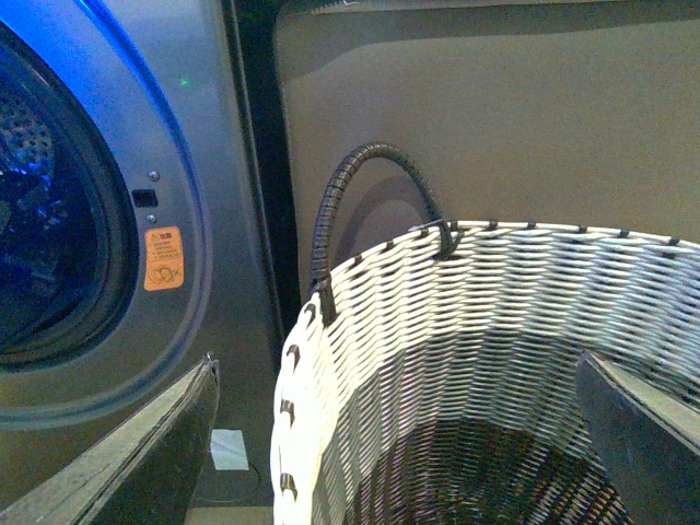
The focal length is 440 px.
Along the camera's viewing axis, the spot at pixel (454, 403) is 48.0 cm out.
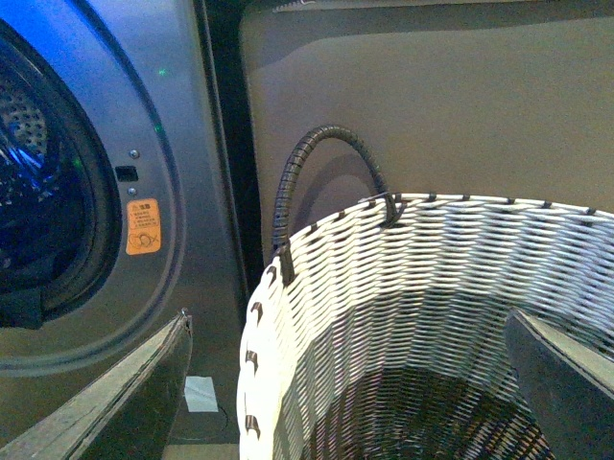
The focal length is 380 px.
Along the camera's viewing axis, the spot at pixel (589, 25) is 30.5 cm out.
